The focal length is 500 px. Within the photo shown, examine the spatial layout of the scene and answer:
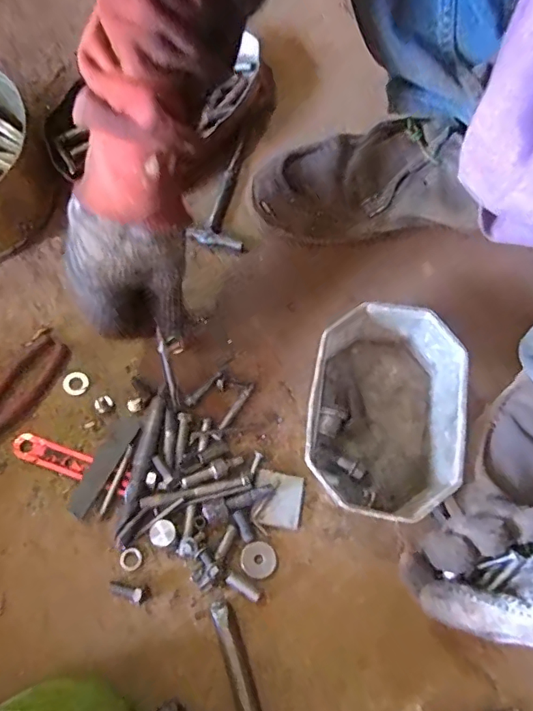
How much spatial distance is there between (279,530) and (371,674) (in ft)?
0.466

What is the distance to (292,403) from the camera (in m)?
0.481

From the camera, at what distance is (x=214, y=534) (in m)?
0.424

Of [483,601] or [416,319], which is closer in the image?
[483,601]

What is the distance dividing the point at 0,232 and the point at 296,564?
0.418 meters

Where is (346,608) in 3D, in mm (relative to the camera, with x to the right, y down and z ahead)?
(71, 225, 424)

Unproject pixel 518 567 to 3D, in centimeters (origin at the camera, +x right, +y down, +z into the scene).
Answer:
(17.7, 15.0, 34.6)

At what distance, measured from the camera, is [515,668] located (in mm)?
406

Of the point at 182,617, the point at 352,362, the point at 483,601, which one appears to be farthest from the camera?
the point at 352,362

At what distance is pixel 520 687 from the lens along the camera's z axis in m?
0.397

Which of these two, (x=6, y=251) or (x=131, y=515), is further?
(x=6, y=251)

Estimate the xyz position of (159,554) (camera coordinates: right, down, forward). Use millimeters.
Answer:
(-93, 174, 412)

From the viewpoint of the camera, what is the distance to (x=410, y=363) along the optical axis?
1.616 ft

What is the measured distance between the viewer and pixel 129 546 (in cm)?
40.8

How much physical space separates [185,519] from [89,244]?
237mm

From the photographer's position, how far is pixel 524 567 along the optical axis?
34.3 cm

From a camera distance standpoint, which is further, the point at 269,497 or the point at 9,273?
the point at 9,273

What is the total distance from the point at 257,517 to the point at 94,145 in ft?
1.042

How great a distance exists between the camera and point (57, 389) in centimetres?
45.8

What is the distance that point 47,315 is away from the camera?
1.596 ft

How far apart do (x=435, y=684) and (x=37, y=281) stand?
521 mm

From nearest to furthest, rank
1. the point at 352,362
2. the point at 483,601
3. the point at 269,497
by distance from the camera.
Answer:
1. the point at 483,601
2. the point at 269,497
3. the point at 352,362

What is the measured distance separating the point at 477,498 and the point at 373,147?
1.067 feet
